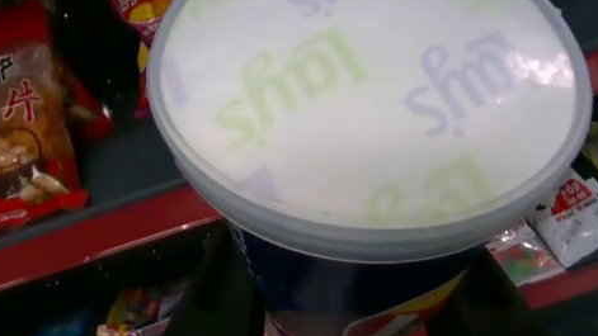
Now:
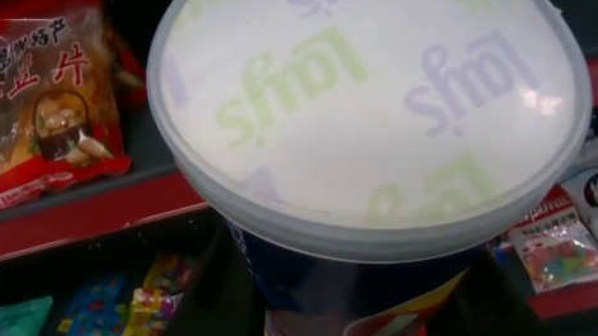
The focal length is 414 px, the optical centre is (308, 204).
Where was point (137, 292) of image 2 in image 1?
[101, 328]
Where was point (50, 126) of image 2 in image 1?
[0, 164]
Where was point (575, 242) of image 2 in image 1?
[525, 245]
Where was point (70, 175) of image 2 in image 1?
[24, 213]
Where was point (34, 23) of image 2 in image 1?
out of view
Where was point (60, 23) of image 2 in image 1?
[8, 61]
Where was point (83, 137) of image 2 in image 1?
[36, 173]
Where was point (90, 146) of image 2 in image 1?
[44, 182]
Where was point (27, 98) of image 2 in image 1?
out of view
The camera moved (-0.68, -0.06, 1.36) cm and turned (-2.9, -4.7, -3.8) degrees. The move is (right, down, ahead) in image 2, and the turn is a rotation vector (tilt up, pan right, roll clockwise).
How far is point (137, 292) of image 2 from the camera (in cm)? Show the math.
Match in image 1: (101, 328)
Lens distortion: small
With the camera's turn undone = (101, 328) rotated by (2.9, 4.7, 3.8) degrees = (138, 289)
Shift in y = 289 - 292 = -3 px, too small to triangulate
Depth ≈ 80.3 cm
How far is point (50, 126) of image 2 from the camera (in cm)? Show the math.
Match in image 1: (0, 164)
Lens distortion: small
With the camera's turn undone = (0, 164) rotated by (2.9, 4.7, 3.8) degrees = (52, 127)
Shift in x = 52 - 50 = 2 px, too small to triangulate
Depth ≈ 42.4 cm
